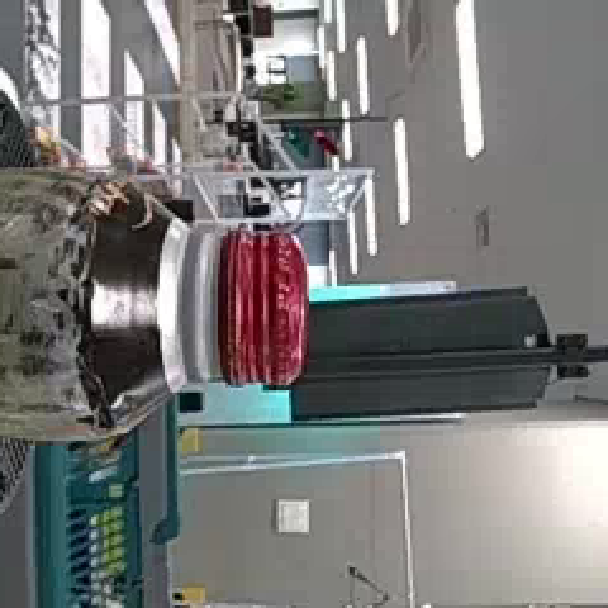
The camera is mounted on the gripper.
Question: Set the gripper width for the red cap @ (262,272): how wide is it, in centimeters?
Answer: about 2.2 cm

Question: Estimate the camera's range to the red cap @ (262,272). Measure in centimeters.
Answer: about 13.6 cm

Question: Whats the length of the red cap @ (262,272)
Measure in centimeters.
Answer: about 3.8 cm

